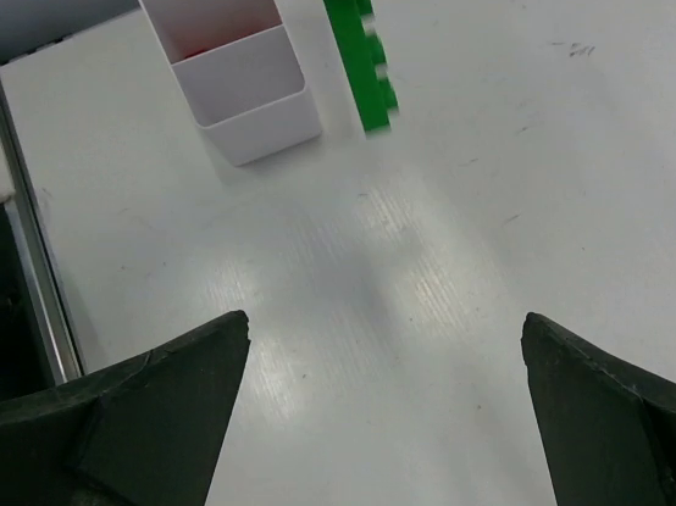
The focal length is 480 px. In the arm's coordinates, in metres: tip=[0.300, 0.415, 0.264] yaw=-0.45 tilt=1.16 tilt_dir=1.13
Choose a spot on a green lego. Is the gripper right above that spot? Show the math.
Green lego: at (348, 4)
Spot straight below the gripper: (406, 374)
Gap right in the image ≈ -0.010 m
Gap up in the image ≈ 0.094 m
Image right, in the arm's axes = (cos(yaw), sin(yaw)) = (cos(-0.45), sin(-0.45)) = (0.900, -0.435)
Image up, in the arm's axes = (-sin(yaw), cos(yaw)) = (0.435, 0.900)
Move = gap right · image right + gap up · image up = -0.010 · (0.900, -0.435) + 0.094 · (0.435, 0.900) = (0.032, 0.089) m
New position = tip + move = (0.300, 0.415) + (0.032, 0.089) = (0.332, 0.504) m
Distance to move = √(0.032² + 0.089²) = 0.095 m
Lined up (within 0.02 m)? 0.095 ≥ 0.02, so no
